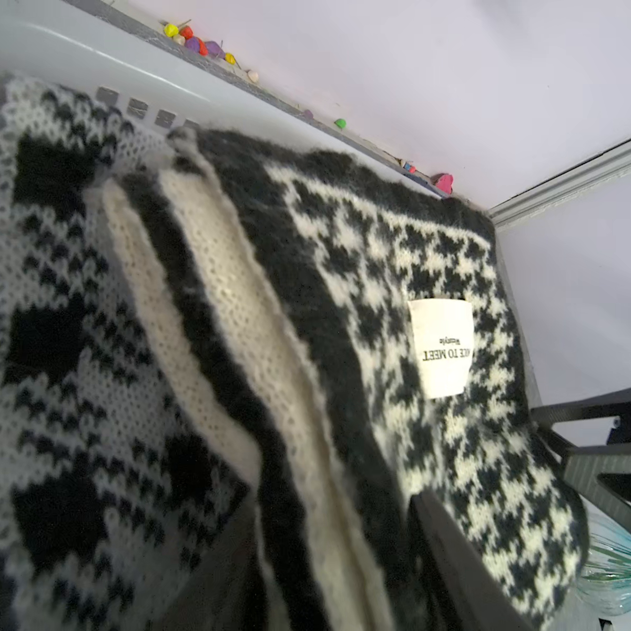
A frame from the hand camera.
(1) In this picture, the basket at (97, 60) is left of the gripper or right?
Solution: left
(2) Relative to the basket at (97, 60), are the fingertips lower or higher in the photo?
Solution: lower
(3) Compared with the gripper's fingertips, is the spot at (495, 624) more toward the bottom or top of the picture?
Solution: bottom
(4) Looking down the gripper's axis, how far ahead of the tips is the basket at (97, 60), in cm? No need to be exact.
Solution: 8
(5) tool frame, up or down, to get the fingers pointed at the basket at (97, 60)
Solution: up
